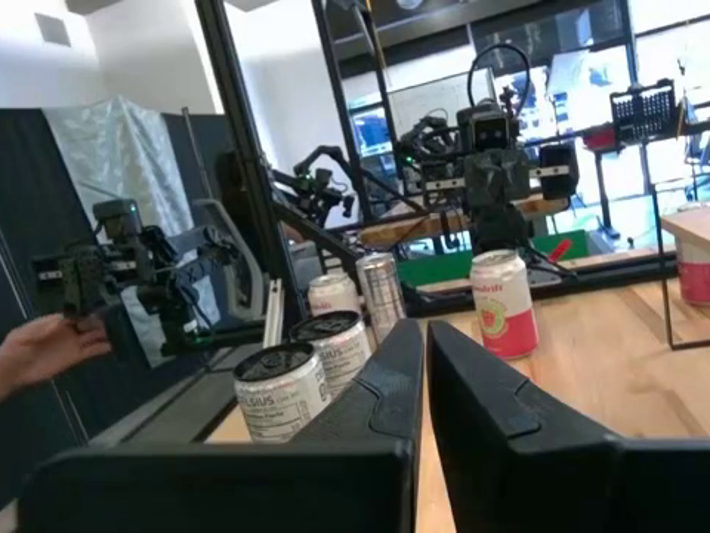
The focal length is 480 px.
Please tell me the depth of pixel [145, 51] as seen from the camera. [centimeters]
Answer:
343.2 centimeters.
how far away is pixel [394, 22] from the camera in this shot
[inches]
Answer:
153.0 inches.
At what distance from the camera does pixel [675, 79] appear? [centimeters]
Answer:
368.8 centimeters.
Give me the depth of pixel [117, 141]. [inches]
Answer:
114.6 inches.
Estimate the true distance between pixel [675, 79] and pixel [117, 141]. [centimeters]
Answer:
413.4 centimeters.
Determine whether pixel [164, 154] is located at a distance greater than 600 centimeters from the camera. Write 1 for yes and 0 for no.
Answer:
0
